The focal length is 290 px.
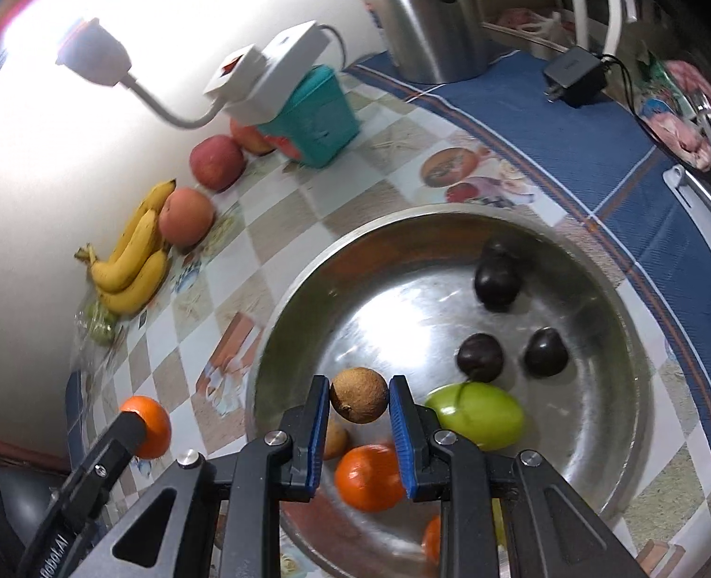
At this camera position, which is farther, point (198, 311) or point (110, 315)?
point (110, 315)

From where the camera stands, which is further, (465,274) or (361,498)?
(465,274)

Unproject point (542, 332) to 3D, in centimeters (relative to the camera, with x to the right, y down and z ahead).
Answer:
(10.0, 2.2, 12.9)

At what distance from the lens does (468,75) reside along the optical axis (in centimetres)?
24.6

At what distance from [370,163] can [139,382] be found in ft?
1.24

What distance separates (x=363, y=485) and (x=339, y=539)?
5.5 cm

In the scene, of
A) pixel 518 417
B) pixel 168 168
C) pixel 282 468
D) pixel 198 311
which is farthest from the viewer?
pixel 168 168

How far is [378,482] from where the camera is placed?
0.12 m

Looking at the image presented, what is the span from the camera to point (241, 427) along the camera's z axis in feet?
0.65

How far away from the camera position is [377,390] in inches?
4.39

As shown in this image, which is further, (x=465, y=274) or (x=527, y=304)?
(x=465, y=274)

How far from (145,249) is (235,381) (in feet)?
0.75

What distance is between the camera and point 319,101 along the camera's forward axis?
0.22m

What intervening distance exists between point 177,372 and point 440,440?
0.28 metres

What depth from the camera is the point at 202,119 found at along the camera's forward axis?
6.31 inches

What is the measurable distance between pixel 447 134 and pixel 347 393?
233 mm

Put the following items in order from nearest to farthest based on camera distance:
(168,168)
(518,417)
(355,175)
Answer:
(518,417)
(355,175)
(168,168)

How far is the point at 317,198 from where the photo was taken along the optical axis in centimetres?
25.4

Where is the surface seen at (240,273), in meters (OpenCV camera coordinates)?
(-0.109, -0.016, 0.257)

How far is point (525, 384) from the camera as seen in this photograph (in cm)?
13.7

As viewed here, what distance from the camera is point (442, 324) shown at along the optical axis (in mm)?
171

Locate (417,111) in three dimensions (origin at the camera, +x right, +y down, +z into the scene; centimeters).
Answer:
(6.3, -18.4, 25.2)

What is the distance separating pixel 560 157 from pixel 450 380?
7.87 inches
